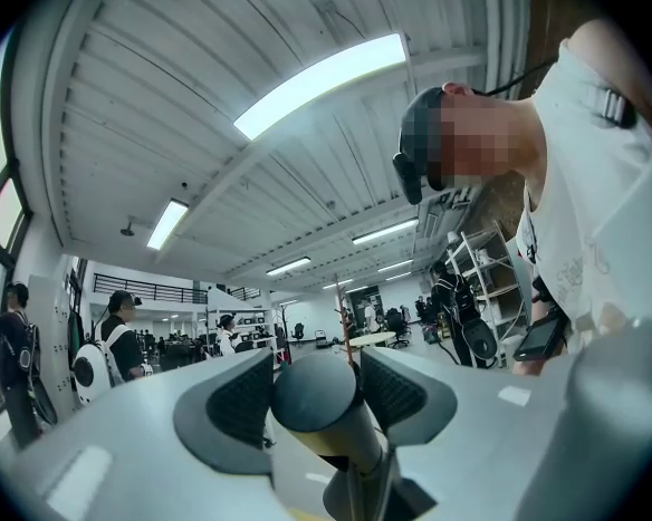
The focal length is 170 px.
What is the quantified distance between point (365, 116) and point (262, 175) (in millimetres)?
1214

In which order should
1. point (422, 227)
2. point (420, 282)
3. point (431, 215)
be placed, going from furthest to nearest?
point (420, 282) → point (422, 227) → point (431, 215)

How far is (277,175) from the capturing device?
176.0 cm

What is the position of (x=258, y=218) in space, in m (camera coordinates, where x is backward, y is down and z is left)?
(-2.381, -0.644, 1.004)

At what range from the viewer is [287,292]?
5.048 meters

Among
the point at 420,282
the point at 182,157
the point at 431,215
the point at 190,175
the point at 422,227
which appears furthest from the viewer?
the point at 420,282

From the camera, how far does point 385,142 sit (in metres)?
1.591

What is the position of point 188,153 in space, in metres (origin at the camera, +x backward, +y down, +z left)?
(-1.149, -1.029, 1.271)

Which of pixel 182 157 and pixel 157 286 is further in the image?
pixel 157 286

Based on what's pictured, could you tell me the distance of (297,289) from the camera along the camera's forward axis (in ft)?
15.701

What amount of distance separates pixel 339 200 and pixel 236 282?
3457 millimetres

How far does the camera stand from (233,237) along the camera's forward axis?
104.65 inches

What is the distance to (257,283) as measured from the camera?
4.465m

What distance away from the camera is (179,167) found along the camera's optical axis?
4.055 feet

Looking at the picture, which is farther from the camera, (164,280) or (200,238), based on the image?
(164,280)

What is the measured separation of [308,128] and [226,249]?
260.5 cm

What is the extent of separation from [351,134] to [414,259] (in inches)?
167.42

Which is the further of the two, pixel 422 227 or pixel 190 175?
pixel 422 227

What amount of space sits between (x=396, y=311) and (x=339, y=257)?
268.8 centimetres

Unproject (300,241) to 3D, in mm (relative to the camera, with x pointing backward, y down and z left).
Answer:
(-3245, -372, 486)

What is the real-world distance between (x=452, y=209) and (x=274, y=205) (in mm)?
3001

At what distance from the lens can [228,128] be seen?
110.8 cm

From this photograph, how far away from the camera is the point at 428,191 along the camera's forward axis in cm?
237.4
